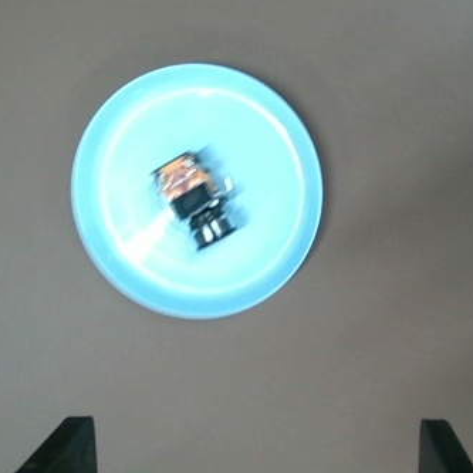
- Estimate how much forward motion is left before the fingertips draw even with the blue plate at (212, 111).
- 25cm
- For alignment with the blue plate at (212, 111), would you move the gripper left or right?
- left
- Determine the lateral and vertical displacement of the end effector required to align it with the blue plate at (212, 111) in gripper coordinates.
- 5cm left, 14cm up
